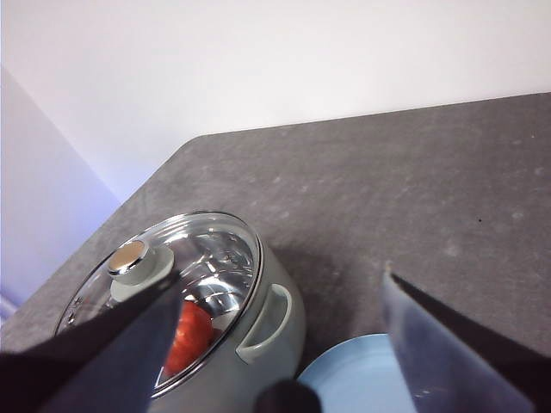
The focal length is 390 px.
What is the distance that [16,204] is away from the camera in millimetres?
1287

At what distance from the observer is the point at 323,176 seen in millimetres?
681

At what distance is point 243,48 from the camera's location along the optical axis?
80.7 cm

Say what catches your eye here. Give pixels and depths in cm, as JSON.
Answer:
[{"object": "pumpkin", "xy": [189, 334], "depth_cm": 40.6}]

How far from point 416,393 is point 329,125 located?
74.6cm

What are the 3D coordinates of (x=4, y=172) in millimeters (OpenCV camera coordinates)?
(-890, -106, 1247)

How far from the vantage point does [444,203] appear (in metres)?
0.519

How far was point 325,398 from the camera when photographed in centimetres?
38.8

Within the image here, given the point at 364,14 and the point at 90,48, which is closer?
the point at 364,14

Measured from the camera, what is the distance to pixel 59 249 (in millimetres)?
1404

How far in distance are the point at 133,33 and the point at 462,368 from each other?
1006 mm

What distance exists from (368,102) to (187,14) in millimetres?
417

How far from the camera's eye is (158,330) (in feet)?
0.347

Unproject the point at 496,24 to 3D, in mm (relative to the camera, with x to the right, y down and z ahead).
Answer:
(317, -269, 576)

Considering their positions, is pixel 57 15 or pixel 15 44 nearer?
pixel 57 15

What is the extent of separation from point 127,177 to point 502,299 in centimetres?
127.7

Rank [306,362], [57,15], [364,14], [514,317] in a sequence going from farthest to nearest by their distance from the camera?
[57,15], [364,14], [306,362], [514,317]

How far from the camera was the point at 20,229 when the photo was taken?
4.295 feet
